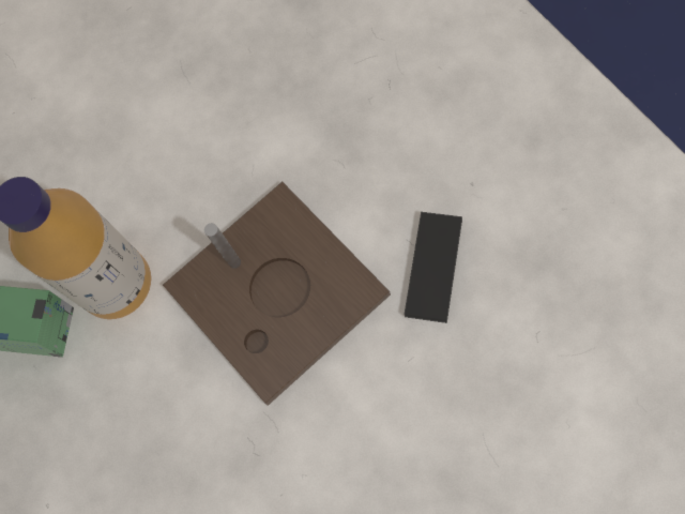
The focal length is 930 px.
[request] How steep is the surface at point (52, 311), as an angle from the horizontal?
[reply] 90°
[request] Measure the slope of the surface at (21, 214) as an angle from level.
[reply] 1°
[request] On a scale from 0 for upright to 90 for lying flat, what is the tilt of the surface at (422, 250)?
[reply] 90°
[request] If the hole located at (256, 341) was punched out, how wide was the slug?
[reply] 0.7 in
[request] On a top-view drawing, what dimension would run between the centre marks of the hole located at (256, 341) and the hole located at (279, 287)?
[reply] 1.7 in
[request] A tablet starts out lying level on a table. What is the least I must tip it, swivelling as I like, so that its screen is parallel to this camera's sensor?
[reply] 20°
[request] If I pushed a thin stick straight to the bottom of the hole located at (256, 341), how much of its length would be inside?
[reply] 0.3 in
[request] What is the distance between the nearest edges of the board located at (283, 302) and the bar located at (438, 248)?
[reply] 0.5 in
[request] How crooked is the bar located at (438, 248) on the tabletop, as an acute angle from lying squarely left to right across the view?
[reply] 80°
